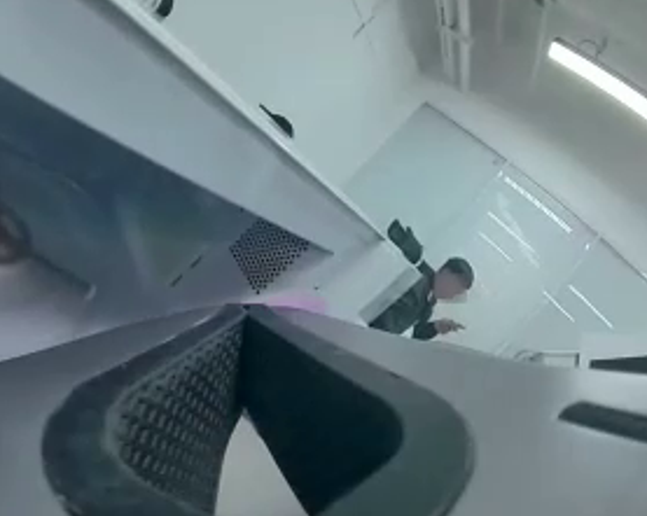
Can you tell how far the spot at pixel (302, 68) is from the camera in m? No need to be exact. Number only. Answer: 2.4
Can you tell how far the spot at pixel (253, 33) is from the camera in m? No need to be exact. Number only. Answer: 1.8
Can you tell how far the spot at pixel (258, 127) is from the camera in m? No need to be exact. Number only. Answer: 0.1
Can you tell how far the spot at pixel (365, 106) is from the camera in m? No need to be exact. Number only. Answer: 3.3
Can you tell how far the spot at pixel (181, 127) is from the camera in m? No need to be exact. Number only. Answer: 0.1
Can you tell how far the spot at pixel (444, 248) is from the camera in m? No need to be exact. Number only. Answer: 3.5
